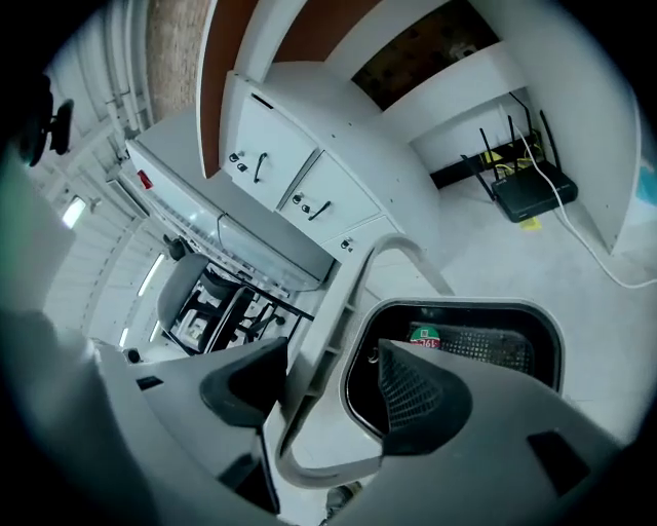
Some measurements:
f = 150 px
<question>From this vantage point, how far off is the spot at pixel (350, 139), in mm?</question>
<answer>300 millimeters.</answer>
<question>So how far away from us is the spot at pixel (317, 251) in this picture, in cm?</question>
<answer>94 centimeters.</answer>
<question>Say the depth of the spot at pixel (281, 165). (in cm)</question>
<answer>32 centimeters.</answer>
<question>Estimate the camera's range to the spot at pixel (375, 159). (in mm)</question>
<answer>344 millimeters.</answer>
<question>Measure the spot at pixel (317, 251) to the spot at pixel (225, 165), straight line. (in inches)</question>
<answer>26 inches.</answer>
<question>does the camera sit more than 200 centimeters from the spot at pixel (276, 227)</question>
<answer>No.</answer>
